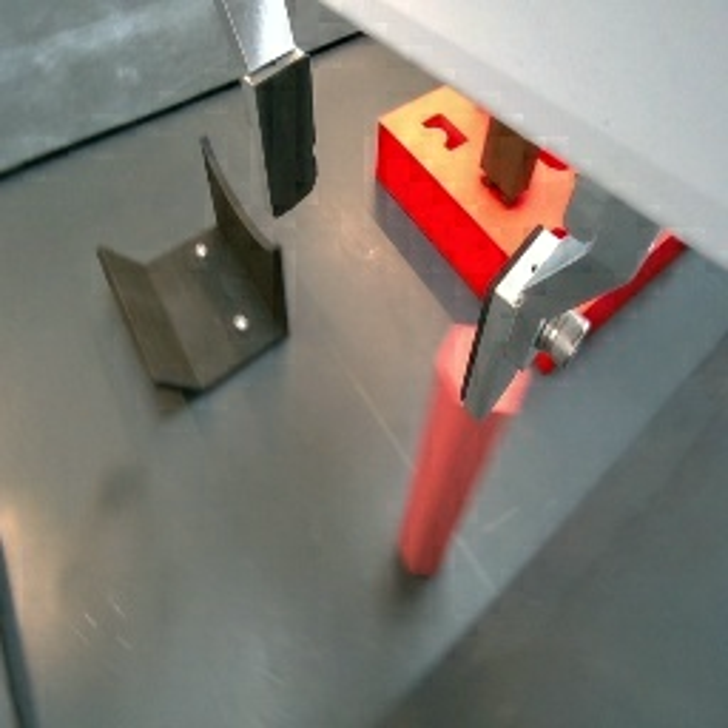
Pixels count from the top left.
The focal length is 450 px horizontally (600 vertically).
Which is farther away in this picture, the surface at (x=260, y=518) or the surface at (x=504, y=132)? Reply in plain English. Ranking the surface at (x=260, y=518) and the surface at (x=504, y=132) by depth, the farther comes out as the surface at (x=504, y=132).
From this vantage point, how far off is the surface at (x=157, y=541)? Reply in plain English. The surface at (x=157, y=541) has a depth from the camera of 28.6 centimeters.
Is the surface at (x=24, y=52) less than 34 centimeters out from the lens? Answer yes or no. No.
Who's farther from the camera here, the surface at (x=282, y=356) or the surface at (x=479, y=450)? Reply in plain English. From the camera's viewpoint, the farther of the surface at (x=282, y=356) and the surface at (x=479, y=450) is the surface at (x=282, y=356).
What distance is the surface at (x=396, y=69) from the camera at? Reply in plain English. From where the picture was taken, the surface at (x=396, y=69) is about 56.0 centimeters away.
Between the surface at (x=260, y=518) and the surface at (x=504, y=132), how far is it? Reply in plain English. The distance of the surface at (x=504, y=132) from the surface at (x=260, y=518) is about 28.1 centimeters.
